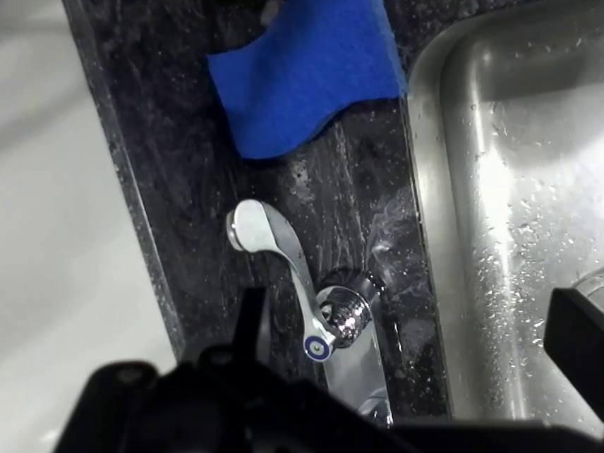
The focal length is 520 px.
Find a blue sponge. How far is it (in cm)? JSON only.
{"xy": [305, 77], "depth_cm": 30.1}
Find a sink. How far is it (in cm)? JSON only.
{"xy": [432, 204], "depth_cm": 35.5}
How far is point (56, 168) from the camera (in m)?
0.249
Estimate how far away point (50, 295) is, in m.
0.246
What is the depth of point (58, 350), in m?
0.250
